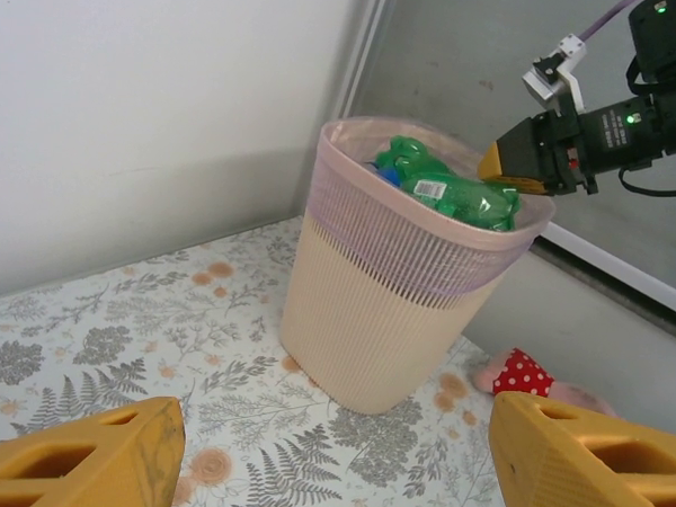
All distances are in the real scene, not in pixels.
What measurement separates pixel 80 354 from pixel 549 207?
21.94 inches

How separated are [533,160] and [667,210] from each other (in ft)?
1.24

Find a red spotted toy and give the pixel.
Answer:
[524,375]

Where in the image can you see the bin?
(366, 318)

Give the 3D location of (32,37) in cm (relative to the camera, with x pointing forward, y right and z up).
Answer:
(45.5, -32.3, 22.8)

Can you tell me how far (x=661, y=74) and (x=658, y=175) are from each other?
340 millimetres

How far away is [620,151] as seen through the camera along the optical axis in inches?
14.66

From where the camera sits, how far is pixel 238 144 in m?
0.77

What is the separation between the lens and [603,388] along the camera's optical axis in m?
0.78

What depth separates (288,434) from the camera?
509 mm

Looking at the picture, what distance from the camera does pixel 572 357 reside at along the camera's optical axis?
79.5 cm

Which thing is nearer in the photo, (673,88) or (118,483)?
(118,483)

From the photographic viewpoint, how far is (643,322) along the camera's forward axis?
2.331ft

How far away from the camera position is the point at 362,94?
87.9cm

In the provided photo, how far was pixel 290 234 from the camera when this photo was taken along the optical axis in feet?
2.83

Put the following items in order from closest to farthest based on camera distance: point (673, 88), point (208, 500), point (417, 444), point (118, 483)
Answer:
point (118, 483)
point (673, 88)
point (208, 500)
point (417, 444)

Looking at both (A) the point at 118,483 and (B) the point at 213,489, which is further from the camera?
(B) the point at 213,489

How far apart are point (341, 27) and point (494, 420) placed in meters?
0.83

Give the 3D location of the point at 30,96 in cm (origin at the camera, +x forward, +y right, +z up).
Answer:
(48.4, -34.5, 17.7)
